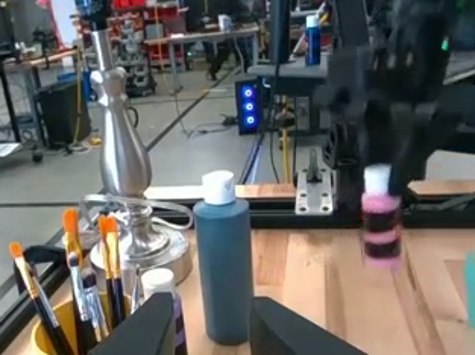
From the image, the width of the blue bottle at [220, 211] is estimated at 4.6cm.
